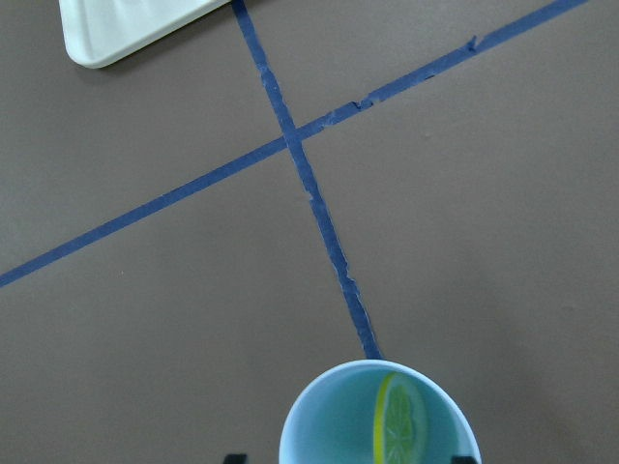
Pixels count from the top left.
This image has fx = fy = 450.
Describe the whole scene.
A grey-brown surface is divided by two blue lines that cross each other. At the bottom is a pale, round, open container with a yellow and green object in it, and small dark shapes show at the bottom edge on either side of it. The corner of a white tray-like object is visible at the top left.
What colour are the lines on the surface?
The lines are blue.
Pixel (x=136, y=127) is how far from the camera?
~35.1 centimeters
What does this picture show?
It shows a light-coloured round container with a yellow-green object inside, on a grey-brown surface marked with crossing blue lines, with part of a white tray-like item at the top.
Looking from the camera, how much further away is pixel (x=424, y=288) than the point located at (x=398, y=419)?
~4.0 centimeters
